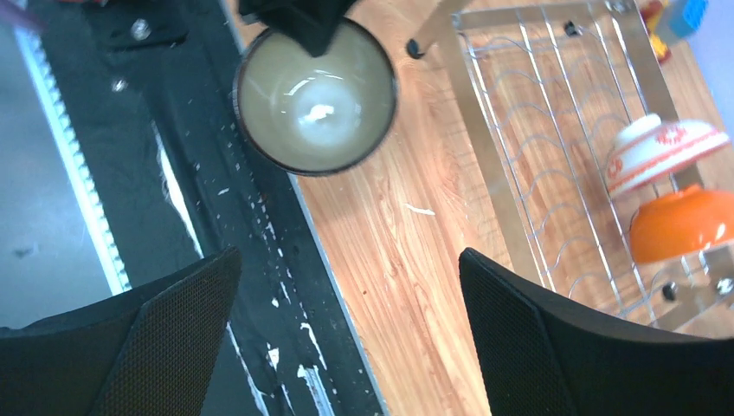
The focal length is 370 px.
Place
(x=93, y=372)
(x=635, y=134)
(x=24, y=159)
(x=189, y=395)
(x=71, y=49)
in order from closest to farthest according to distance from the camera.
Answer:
(x=93, y=372) → (x=189, y=395) → (x=24, y=159) → (x=71, y=49) → (x=635, y=134)

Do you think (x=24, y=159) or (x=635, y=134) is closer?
(x=24, y=159)

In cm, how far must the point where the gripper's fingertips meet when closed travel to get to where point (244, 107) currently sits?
15.8

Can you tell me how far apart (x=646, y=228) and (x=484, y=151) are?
19.9cm

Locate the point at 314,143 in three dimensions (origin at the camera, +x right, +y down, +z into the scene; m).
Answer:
(-0.038, -0.048, 0.288)

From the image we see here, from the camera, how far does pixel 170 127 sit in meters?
0.31

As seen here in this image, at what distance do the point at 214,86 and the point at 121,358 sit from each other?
30.2 cm

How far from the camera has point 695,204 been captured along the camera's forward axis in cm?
35.8

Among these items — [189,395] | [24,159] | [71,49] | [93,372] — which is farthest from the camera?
[71,49]

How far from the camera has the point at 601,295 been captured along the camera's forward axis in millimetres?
448

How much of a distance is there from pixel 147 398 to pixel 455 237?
33.9cm

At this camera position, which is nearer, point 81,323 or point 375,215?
point 81,323

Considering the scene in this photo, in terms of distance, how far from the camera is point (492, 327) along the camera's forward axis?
110 mm

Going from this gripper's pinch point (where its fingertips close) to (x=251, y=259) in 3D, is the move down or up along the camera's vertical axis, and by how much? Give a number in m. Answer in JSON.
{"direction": "down", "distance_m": 0.026}

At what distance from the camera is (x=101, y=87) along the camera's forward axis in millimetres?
295

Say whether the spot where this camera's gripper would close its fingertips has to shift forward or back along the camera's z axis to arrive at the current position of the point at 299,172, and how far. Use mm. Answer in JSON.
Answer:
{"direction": "forward", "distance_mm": 103}

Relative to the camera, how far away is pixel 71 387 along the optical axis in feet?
0.21

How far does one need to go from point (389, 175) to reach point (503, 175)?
0.11 metres

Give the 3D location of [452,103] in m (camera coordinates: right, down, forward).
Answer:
(0.100, -0.115, 0.420)

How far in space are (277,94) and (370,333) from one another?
8.75 inches

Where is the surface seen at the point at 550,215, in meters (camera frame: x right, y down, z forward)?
(0.224, 0.011, 0.442)

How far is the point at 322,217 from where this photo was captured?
34.5cm

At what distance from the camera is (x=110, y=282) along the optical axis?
10.87 inches

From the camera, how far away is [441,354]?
362 mm

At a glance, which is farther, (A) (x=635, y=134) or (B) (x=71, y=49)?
(A) (x=635, y=134)

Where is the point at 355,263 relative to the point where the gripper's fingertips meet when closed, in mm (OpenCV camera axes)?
(-2, 34, 199)

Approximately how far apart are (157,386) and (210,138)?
0.27 meters
